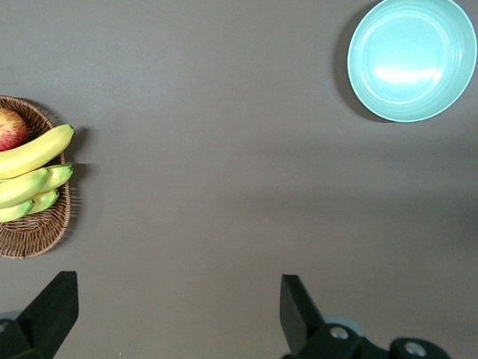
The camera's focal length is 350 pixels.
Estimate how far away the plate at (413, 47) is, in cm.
55.8
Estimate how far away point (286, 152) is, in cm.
58.6
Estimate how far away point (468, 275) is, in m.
0.61
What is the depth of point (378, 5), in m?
0.52
